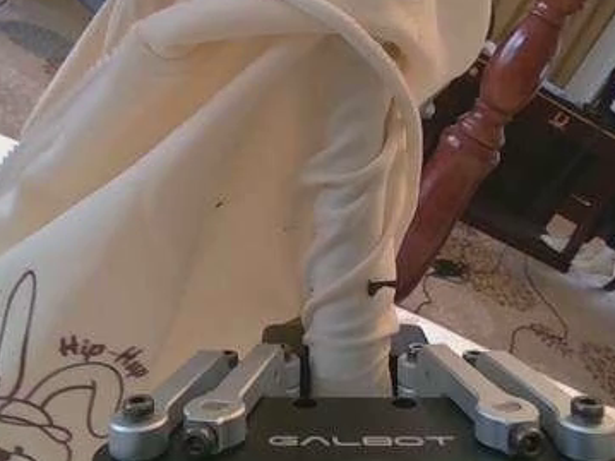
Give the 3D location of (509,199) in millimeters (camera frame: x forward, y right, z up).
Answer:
(3620, 1092, 172)

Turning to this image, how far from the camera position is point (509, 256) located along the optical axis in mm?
3465

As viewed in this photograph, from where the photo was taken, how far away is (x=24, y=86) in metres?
2.38

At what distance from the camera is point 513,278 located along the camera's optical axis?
3.20 m

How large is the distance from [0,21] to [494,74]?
8.260 ft

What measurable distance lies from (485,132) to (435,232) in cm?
16.2

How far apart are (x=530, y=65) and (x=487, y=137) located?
11.5 centimetres

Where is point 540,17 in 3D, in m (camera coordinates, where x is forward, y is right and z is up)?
(0.885, 0.314, 0.288)

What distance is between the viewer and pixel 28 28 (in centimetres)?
285.7

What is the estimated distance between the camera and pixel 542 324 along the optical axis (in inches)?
113.98

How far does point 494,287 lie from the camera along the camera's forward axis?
2.98 meters

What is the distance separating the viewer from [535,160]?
3473mm

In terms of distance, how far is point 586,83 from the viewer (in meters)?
4.72

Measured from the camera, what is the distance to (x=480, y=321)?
2.61 meters

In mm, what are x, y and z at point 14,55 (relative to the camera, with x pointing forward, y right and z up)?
(2549, -1139, 681)
